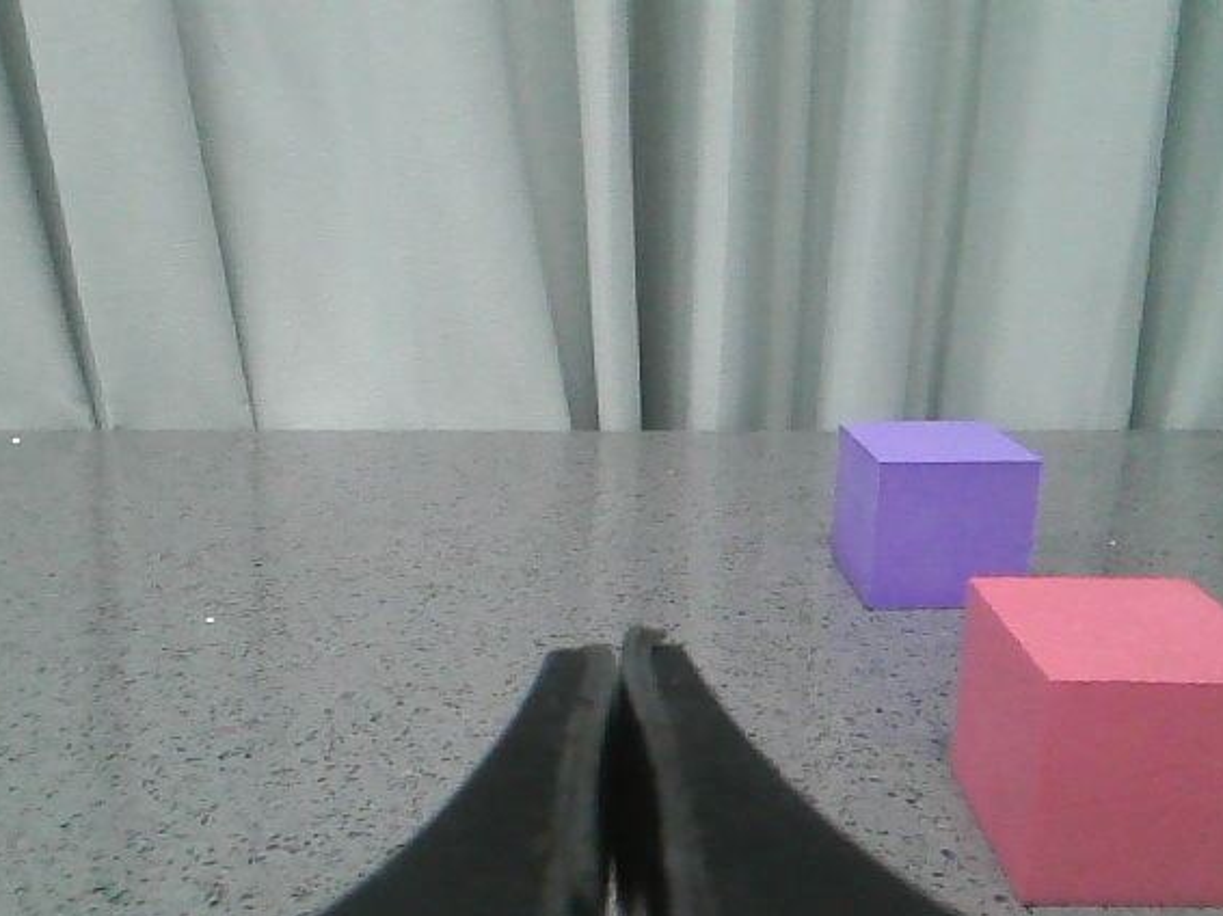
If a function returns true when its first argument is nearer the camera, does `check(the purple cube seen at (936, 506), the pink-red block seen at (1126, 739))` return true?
no
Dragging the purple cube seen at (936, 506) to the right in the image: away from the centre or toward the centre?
away from the centre
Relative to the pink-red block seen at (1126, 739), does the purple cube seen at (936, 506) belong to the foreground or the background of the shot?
the background
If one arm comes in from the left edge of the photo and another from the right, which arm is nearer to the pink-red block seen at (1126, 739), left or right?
right
